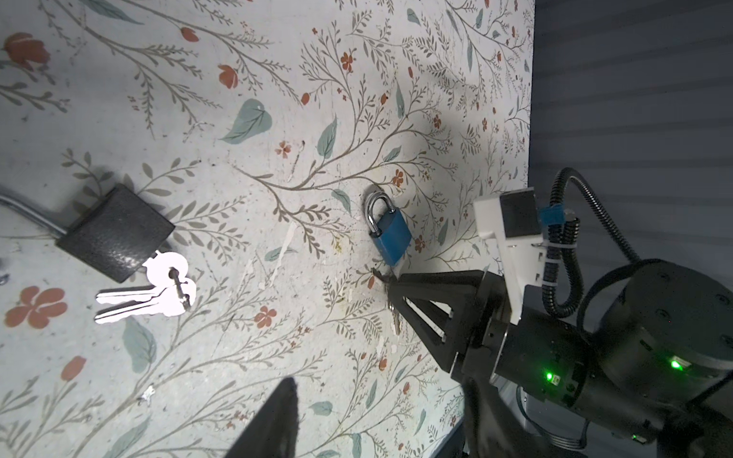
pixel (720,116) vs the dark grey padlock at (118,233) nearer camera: The dark grey padlock at (118,233).
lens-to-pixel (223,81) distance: 7.0 inches.
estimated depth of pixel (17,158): 5.0 inches.
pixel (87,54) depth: 5.4 inches.
